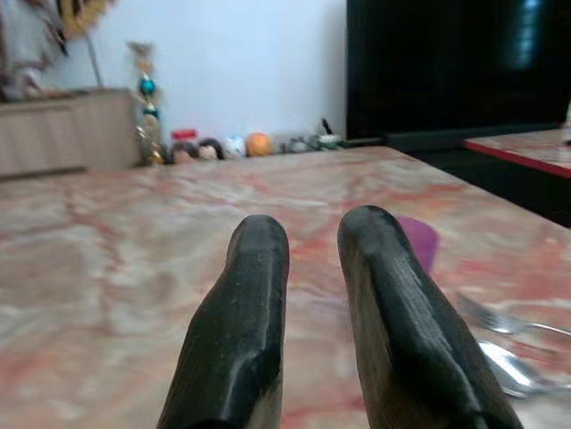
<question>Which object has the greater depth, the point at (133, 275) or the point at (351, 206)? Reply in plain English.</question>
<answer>The point at (351, 206) is farther.</answer>
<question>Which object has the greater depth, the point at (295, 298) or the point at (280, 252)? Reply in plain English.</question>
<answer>The point at (295, 298) is farther.</answer>
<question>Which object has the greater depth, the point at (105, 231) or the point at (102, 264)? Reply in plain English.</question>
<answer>The point at (105, 231) is farther.</answer>
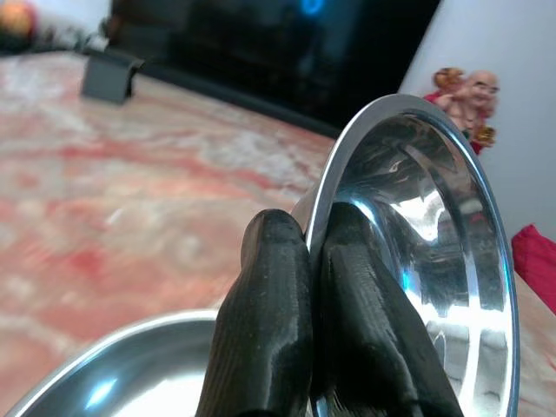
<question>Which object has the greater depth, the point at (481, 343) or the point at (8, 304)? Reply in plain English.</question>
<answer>The point at (8, 304) is farther.</answer>
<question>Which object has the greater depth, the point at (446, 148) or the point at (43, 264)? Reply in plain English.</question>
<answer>The point at (43, 264) is farther.</answer>
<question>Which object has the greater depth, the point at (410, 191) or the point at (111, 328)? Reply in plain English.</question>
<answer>The point at (111, 328) is farther.</answer>
